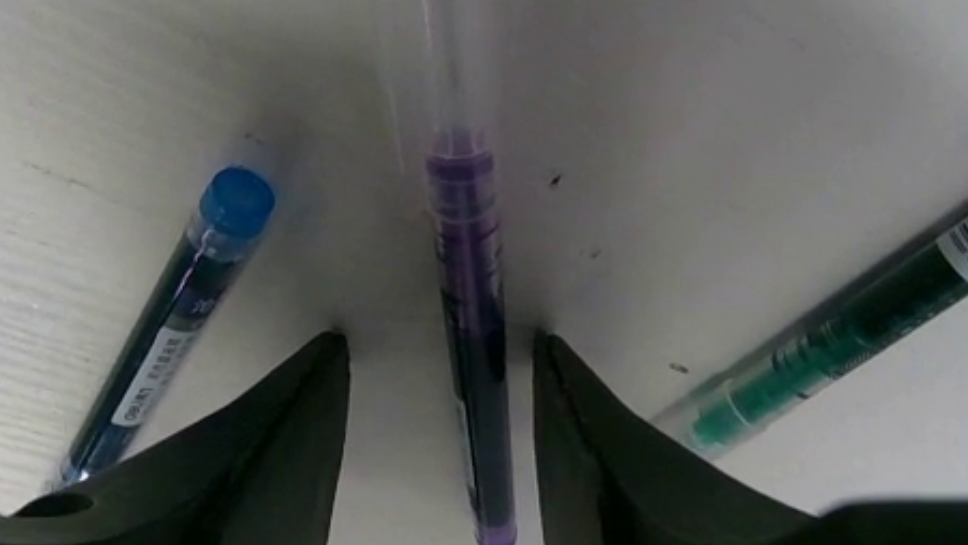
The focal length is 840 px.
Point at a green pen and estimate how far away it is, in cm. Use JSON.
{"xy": [926, 295], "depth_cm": 13.0}
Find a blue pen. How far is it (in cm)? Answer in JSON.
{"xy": [177, 310], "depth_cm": 13.2}
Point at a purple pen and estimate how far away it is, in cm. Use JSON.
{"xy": [464, 286], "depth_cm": 13.1}
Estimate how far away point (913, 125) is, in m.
0.12
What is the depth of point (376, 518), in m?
0.19
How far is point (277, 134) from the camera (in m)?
0.12
